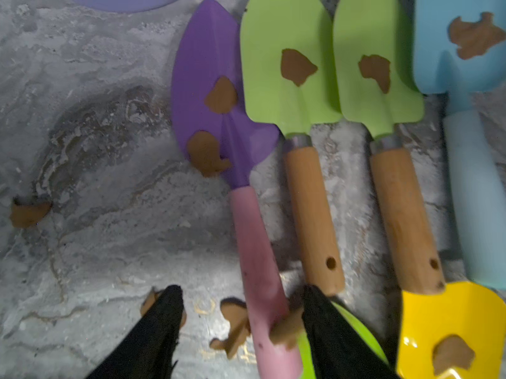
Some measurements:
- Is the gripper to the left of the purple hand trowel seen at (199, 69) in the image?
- no
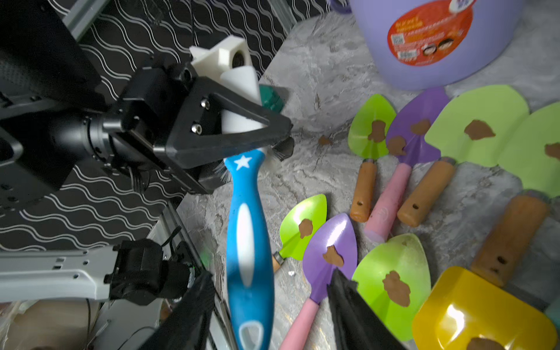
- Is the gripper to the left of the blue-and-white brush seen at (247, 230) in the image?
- no
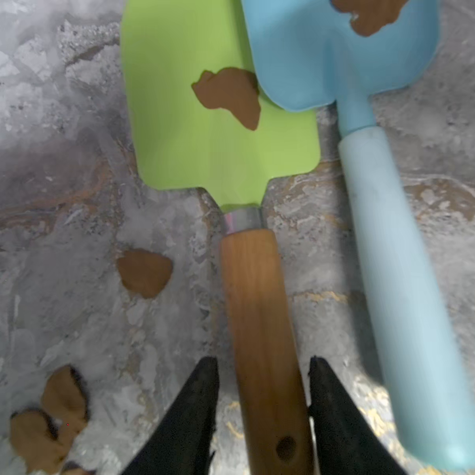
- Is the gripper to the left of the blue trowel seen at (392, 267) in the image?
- yes
